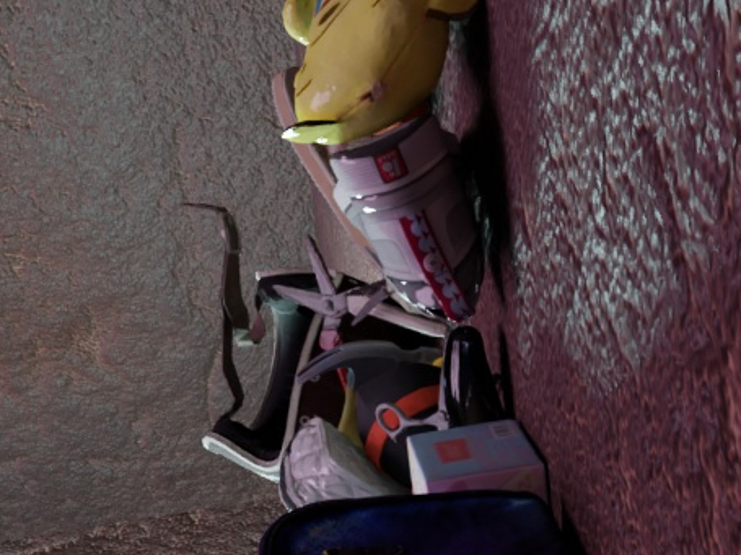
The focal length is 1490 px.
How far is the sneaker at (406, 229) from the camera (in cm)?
102.7
